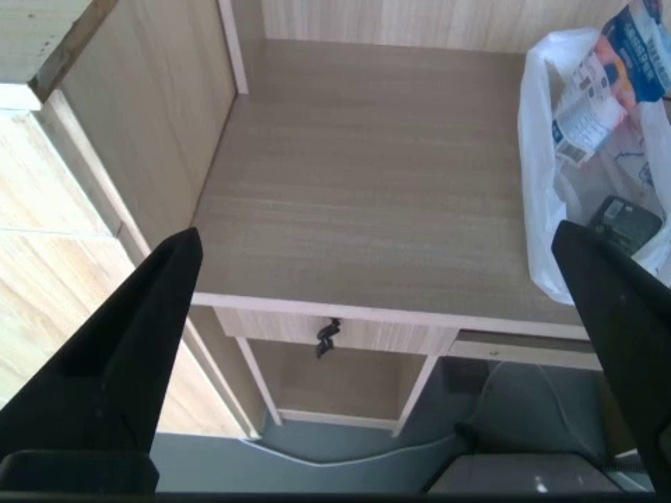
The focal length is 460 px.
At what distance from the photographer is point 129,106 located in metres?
0.367

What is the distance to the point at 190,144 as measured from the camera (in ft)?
1.648

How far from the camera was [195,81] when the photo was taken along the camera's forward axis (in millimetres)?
499

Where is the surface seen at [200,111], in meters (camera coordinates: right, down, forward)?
(-0.151, -0.157, 0.525)

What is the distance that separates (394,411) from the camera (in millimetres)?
978

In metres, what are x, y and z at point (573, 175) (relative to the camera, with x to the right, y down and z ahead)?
(0.288, -0.092, 0.569)

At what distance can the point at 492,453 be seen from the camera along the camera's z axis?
3.344 feet

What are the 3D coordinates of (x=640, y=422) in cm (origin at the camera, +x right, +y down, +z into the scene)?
(6.2, 3.5, 9.5)

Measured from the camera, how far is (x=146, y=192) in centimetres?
40.7

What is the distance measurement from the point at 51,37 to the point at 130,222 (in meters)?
0.149

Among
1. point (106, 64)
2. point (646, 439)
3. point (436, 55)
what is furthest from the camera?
point (436, 55)

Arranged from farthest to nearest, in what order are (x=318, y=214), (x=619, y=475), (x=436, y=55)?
(x=619, y=475) → (x=436, y=55) → (x=318, y=214)

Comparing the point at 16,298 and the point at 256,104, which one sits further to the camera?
the point at 256,104

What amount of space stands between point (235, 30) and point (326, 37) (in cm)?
18.9

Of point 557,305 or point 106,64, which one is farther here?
point 557,305

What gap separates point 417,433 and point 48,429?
1.067 m

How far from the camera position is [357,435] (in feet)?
3.419

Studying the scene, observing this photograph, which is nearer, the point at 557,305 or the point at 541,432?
the point at 557,305

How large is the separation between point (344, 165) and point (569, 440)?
86.4cm

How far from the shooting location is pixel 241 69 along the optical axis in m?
0.618

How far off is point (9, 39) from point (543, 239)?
1.508 ft

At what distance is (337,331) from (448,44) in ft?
1.570

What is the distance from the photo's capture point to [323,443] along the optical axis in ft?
3.379
